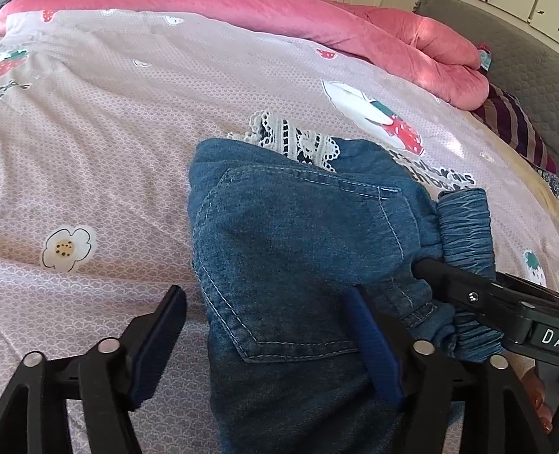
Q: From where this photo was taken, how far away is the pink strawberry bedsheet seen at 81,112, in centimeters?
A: 18.6 centimeters.
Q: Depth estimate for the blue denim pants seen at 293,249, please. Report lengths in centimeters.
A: That's 11.1 centimeters.
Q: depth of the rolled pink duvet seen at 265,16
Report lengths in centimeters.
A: 45.5 centimeters, roughly.
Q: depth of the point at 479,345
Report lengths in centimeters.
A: I'd say 10.8 centimeters.
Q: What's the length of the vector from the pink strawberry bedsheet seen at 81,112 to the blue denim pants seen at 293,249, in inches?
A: It's about 8.7 inches.
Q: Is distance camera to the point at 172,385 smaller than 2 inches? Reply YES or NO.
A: NO.
